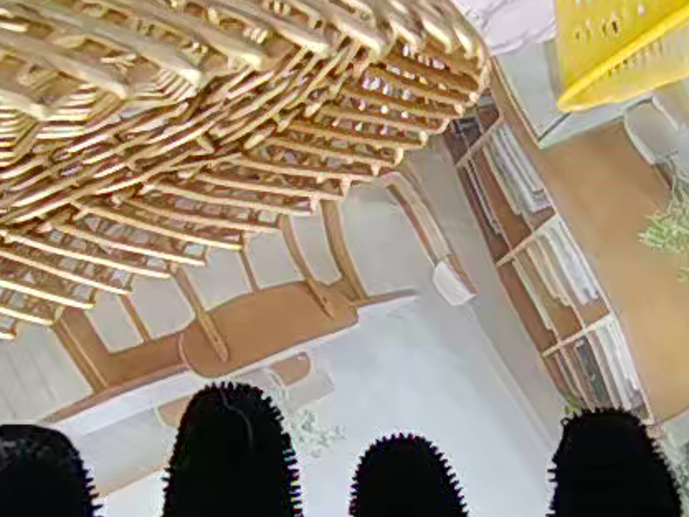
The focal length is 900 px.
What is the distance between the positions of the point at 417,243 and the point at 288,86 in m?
0.600

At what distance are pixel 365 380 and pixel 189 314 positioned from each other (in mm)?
167

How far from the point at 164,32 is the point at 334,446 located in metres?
0.603

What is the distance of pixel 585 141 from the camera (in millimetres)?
1076

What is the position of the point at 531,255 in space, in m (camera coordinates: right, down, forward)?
(0.211, -0.002, 1.005)

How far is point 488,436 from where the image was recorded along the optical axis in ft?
2.753

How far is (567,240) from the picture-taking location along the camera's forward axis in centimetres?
102.2

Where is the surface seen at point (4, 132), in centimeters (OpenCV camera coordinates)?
(-11.5, -4.1, 33.3)

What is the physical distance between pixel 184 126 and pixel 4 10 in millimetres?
188

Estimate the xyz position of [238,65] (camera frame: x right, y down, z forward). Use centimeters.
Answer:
(-1.9, -3.6, 18.2)

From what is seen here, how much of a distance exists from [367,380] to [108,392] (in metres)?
0.229

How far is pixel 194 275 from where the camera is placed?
76.5 centimetres

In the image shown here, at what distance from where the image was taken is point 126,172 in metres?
0.369

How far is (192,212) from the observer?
0.378m

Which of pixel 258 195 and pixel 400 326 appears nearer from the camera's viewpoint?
pixel 258 195

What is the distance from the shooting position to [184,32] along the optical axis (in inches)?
7.02

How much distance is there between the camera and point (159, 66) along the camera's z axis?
0.567ft

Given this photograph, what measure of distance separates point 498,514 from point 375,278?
25.3cm

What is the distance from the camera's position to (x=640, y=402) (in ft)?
3.237
